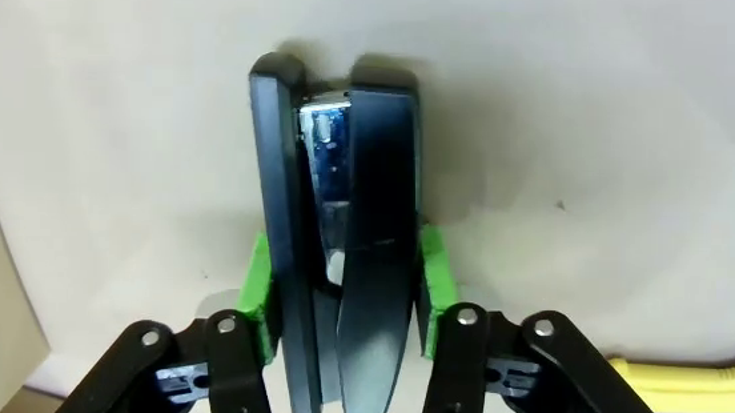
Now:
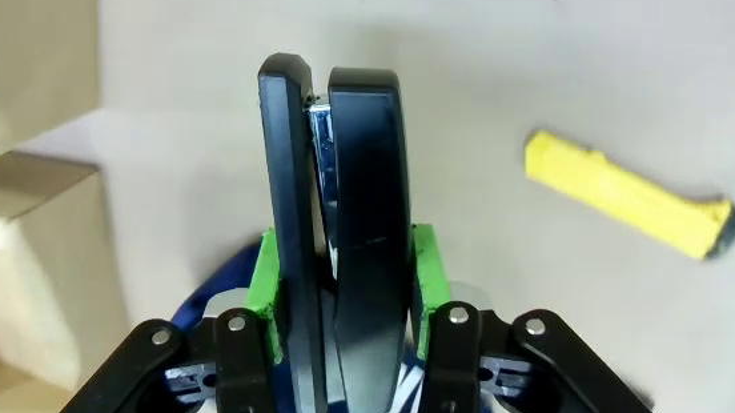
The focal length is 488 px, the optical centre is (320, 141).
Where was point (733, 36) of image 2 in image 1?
out of view
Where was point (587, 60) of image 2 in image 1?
[611, 269]
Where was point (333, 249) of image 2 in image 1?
moved
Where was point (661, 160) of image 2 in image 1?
[702, 338]
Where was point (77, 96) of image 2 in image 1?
[22, 359]
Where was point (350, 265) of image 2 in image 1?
moved
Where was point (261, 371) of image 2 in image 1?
on the gripper
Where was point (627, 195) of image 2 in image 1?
[661, 385]
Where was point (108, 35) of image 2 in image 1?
[31, 289]
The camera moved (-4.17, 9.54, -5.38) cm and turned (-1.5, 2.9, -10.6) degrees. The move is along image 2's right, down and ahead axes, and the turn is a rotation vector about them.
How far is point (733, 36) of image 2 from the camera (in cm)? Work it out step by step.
In image 1: out of view, so can't triangulate
Estimated depth: about 17.9 cm
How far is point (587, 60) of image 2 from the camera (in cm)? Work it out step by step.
In image 1: (611, 269)
Lens distortion: too large to triangulate
Estimated depth: about 20.3 cm
